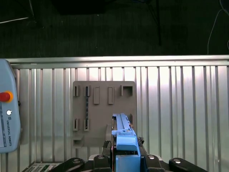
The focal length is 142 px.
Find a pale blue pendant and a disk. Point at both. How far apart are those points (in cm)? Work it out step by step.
Pale blue pendant: pixel (7, 121), depth ≈ 43.4 cm
Disk: pixel (123, 137), depth ≈ 12.7 cm
Offset across the image ≈ 34.5 cm
Depth offset = 43.4 - 12.7 = 30.7 cm
Distance = sqrt(offset across the image^2 + depth offset^2) = sqrt(34.5^2 + 30.7^2) = 46.2 cm
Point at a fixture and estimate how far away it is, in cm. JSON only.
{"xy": [104, 104], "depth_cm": 46.4}
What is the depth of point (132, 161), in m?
0.12
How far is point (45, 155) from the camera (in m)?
0.47
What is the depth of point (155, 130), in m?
0.47
